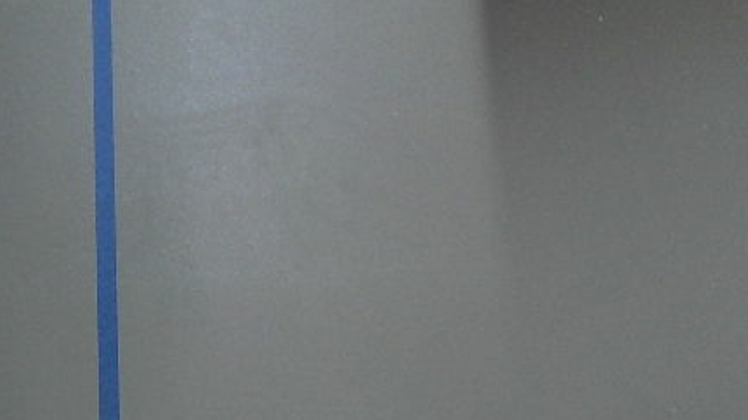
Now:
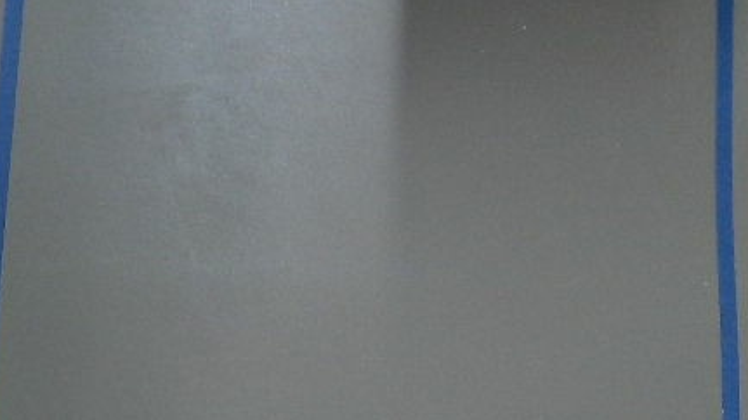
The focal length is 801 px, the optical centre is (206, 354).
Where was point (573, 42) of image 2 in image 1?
[647, 30]
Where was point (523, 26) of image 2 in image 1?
[597, 18]
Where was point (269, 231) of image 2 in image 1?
[379, 236]
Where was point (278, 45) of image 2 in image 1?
[366, 53]
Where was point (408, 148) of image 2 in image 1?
[504, 143]
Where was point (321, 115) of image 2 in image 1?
[416, 117]
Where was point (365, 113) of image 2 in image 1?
[458, 113]
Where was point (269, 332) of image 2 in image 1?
[392, 336]
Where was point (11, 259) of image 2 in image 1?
[125, 285]
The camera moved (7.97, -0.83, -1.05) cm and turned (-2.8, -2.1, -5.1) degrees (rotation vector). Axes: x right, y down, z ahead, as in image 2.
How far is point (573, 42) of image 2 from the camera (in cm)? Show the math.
Match in image 1: (647, 30)
Lens distortion: small
Without the rotation = (647, 30) rotated by (2.8, 2.1, 5.1) degrees = (726, 20)
Shift in x = 726 - 573 = 153 px
Pixels from centre = 726 - 206 = 520 px
Depth = (focal length * move right - pixels from centre * move ahead) / shift = (801 * 7.97 - 520 * (-1.05)) / 153 = (6383.97 - (-546)) / 153 = 6929.97 / 153 = 45.3 cm
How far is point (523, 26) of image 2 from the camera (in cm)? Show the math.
Match in image 1: (597, 18)
Lens distortion: small
Without the rotation = (597, 18) rotated by (2.8, 2.1, 5.1) degrees = (674, 3)
Shift in x = 674 - 523 = 151 px
Pixels from centre = 674 - 206 = 468 px
Depth = (focal length * move right - pixels from centre * move ahead) / shift = (801 * 7.97 - 468 * (-1.05)) / 151 = (6383.97 - (-491.4)) / 151 = 6875.37 / 151 = 45.5 cm
